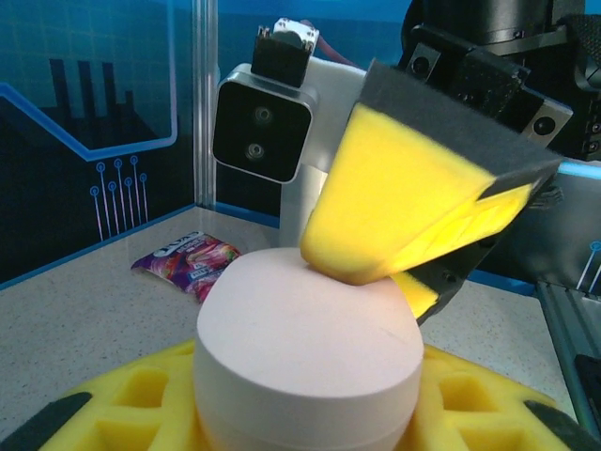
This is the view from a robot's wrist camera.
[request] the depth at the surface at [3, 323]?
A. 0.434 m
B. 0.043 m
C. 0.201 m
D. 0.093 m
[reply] A
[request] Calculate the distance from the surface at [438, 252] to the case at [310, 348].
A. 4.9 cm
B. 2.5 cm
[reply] A
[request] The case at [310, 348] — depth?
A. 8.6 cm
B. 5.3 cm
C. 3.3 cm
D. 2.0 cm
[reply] B
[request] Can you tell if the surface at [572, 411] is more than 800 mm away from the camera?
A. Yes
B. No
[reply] B
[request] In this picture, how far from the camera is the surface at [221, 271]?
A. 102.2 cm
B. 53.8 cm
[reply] B
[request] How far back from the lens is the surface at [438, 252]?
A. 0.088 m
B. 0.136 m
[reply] A
